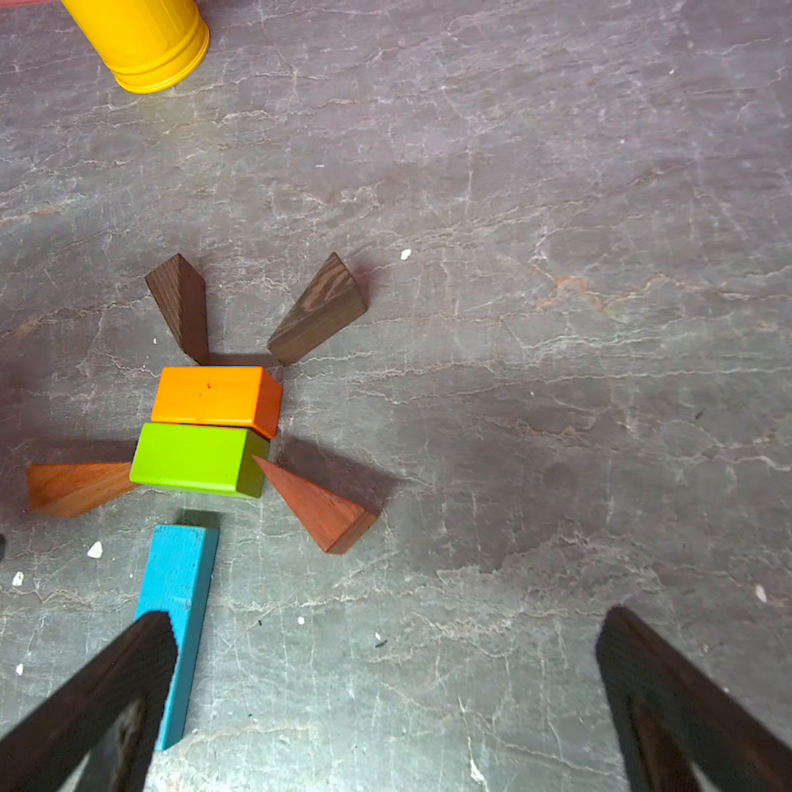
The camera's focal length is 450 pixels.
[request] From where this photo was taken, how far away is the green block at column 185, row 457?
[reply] 0.227 meters.
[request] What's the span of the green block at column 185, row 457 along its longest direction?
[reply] 0.065 meters.
